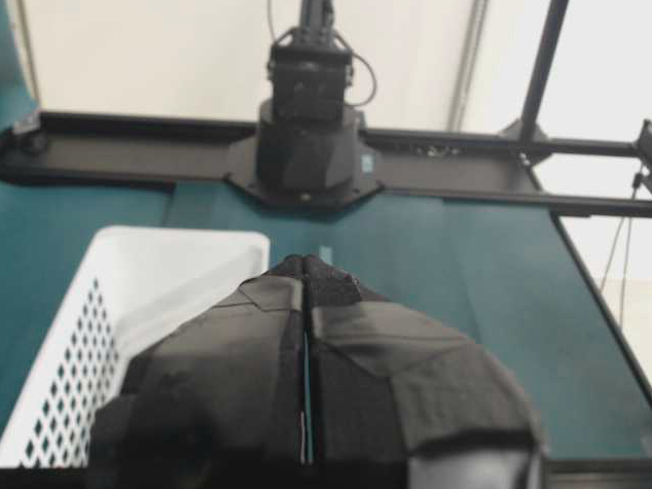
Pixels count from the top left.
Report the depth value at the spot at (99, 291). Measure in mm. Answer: 523mm
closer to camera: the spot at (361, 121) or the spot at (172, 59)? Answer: The spot at (361, 121)
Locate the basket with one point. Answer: (131, 307)
